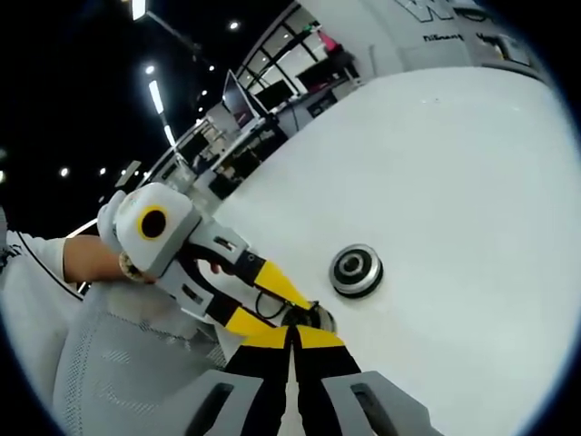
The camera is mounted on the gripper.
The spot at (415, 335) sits 9 cm from the camera.
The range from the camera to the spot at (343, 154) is 31 cm.
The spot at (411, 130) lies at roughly 24 cm from the camera.
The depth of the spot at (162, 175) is 431 cm.
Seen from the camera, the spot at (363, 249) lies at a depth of 14 cm.
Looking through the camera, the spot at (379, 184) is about 21 cm away.
